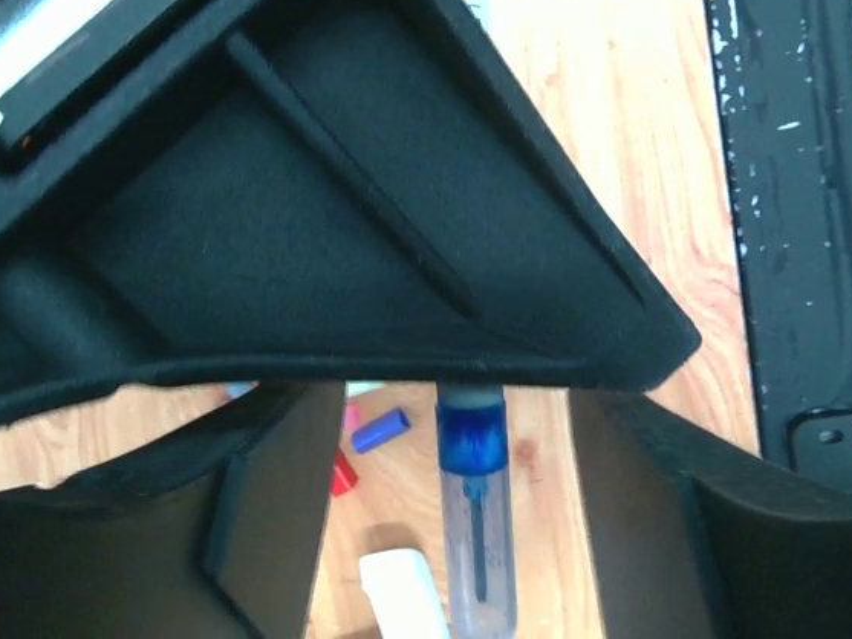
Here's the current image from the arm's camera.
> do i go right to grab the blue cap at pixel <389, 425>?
No.
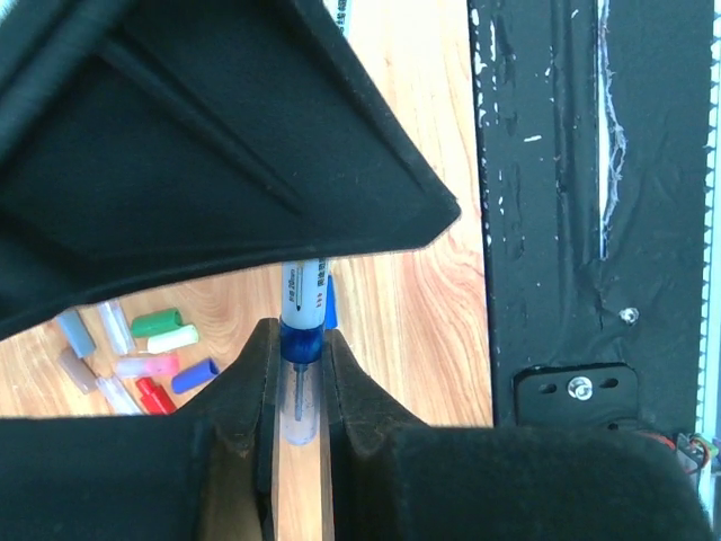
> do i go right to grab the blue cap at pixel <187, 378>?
No.
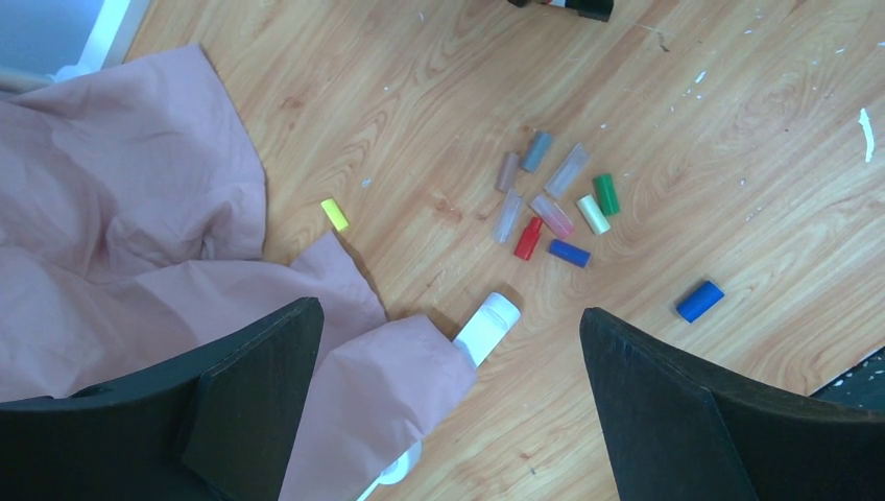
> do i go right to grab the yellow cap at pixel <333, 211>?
No.
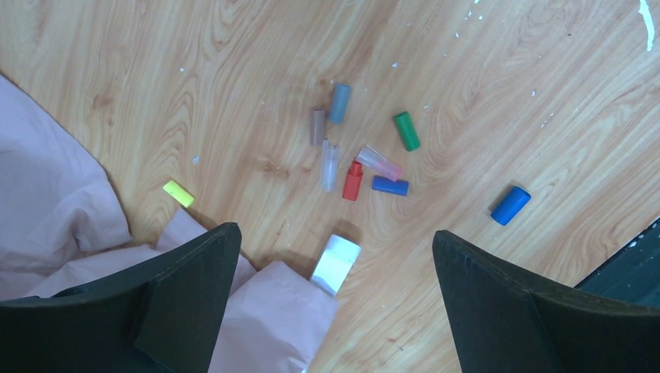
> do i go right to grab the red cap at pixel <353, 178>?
Yes.
